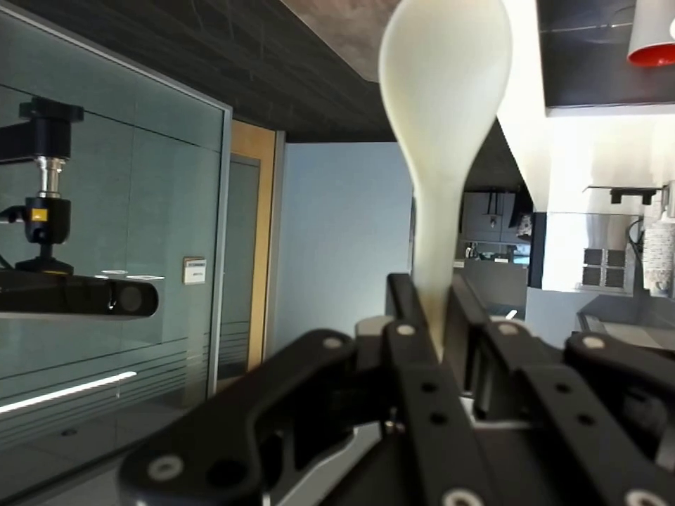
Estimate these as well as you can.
Looking through the camera, the point at (x=208, y=323) is about 4.90 m away.
Looking through the camera, the point at (x=545, y=359) is about 0.11 m away.
Comparing the point at (x=524, y=423) and the point at (x=301, y=86), the more distant object is the point at (x=301, y=86).
Measured from the camera, the point at (x=129, y=473) is 0.08 m away.
The point at (x=81, y=418) sits 3.87 m from the camera.
Relative to the camera, the point at (x=312, y=288) sits at a depth of 5.65 m.
